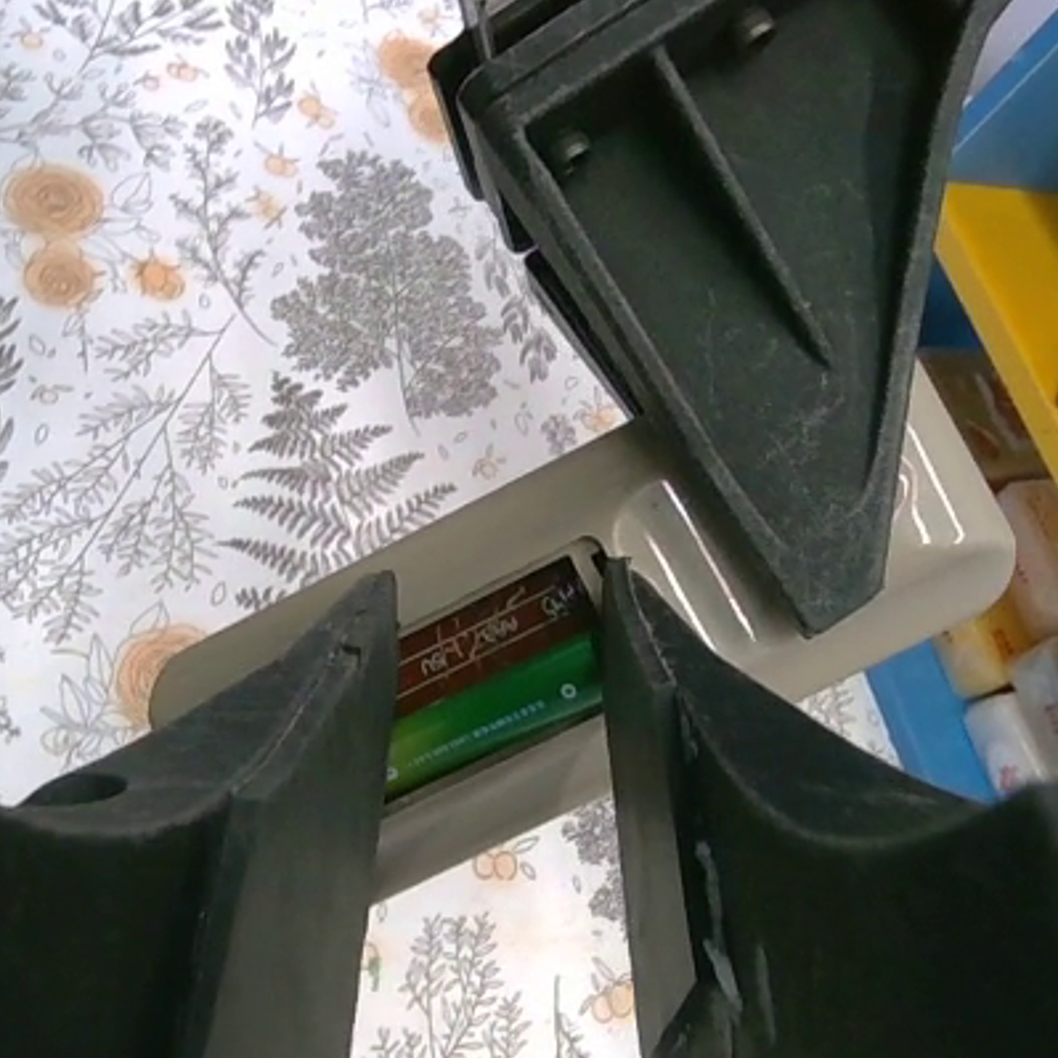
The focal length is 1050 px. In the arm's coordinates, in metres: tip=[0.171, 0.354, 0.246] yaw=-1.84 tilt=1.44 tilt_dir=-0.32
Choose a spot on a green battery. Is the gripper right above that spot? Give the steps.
Green battery: pixel (550, 690)
Where the gripper would land: (493, 601)
Offset right in the image ~ 0.009 m
Offset up in the image ~ -0.013 m
Image right, in the arm's axes = (cos(yaw), sin(yaw)) = (cos(-1.84), sin(-1.84)) = (-0.266, -0.964)
Image up, in the arm's axes = (-sin(yaw), cos(yaw)) = (0.964, -0.266)
Move = offset right * image right + offset up * image up = 0.009 * (-0.266, -0.964) + (-0.013) * (0.964, -0.266) = (-0.015, -0.005) m
New position = tip + move = (0.171, 0.354) + (-0.015, -0.005) = (0.156, 0.349) m
Length of the move = sqrt((-0.015)**2 + (-0.005)**2) = 0.016 m
Lined up (within 0.02 m)? 0.016 < 0.02, so yes
